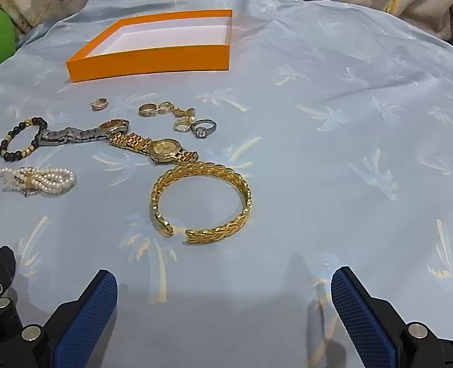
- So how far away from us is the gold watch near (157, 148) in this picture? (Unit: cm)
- 20.0 cm
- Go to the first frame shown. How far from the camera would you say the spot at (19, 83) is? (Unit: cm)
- 34.3 cm
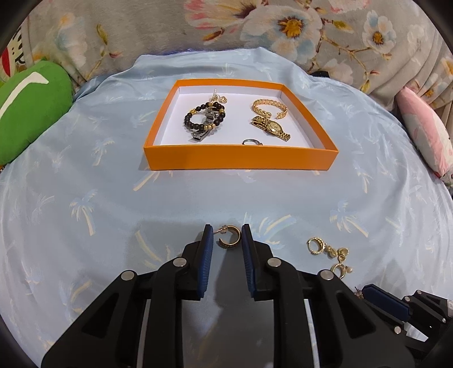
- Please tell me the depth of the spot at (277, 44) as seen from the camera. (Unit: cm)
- 33.1 cm
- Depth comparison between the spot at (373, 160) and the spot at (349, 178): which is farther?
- the spot at (373, 160)
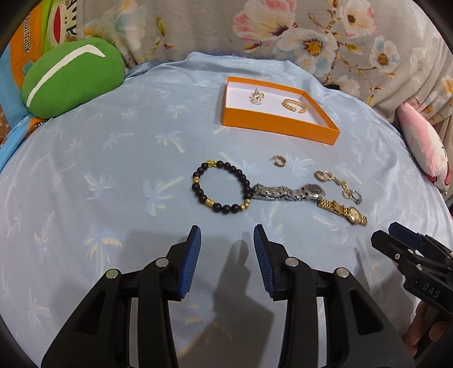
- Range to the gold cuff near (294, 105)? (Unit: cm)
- 36.7 cm
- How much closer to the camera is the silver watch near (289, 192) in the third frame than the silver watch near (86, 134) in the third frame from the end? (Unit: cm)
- 5.0 cm
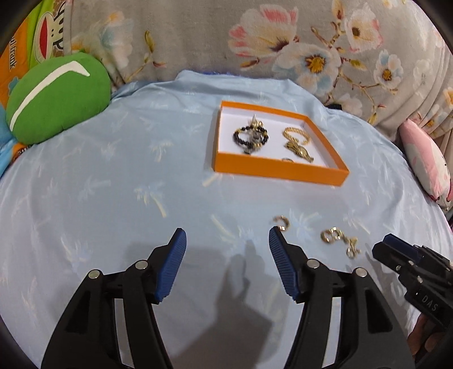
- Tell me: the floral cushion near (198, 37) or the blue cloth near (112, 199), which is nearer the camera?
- the blue cloth
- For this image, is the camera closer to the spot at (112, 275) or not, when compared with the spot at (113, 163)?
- yes
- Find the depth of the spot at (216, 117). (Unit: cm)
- 34.9 cm
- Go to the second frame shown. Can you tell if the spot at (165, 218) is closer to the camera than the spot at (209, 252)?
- no
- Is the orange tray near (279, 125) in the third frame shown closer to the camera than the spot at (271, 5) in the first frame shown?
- yes
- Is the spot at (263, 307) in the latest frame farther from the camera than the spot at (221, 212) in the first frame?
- no
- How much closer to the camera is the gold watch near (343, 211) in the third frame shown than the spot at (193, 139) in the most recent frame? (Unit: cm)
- 11.1 cm
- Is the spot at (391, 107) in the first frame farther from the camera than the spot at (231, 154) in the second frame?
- yes
